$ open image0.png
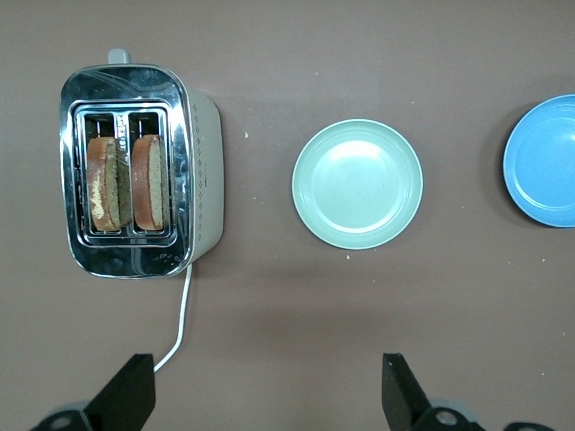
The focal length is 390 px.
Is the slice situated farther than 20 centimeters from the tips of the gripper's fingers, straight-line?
yes
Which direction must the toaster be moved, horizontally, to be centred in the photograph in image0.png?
right
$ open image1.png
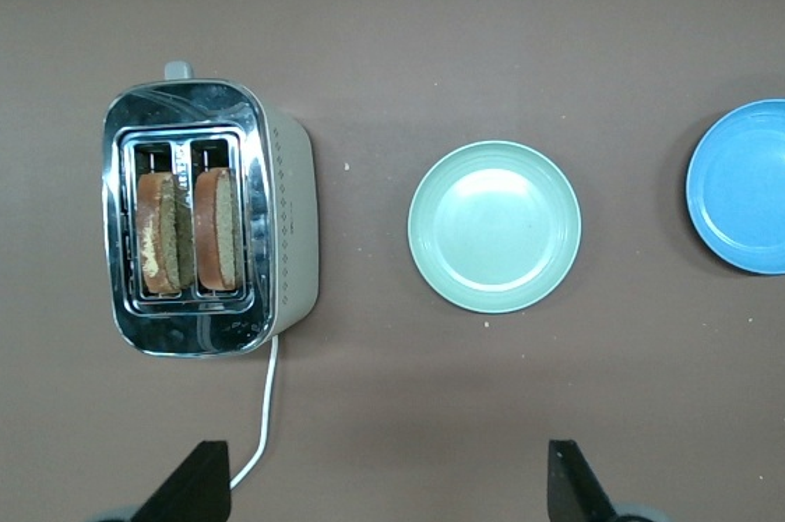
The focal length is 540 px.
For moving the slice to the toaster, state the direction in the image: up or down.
up
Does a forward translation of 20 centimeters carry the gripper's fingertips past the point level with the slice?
no
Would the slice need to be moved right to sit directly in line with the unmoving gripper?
yes
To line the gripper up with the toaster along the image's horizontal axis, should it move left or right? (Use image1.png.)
left
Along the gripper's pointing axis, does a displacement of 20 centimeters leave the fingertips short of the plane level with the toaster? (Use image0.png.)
yes
